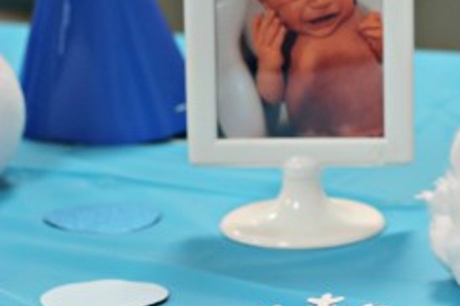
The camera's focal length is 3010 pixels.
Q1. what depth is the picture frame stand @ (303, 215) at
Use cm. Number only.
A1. 161.7

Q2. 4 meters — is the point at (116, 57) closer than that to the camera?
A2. yes

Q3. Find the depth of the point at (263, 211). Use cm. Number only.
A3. 162.9

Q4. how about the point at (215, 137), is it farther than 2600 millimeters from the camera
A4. no

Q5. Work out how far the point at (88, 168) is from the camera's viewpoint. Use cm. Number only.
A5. 173.6

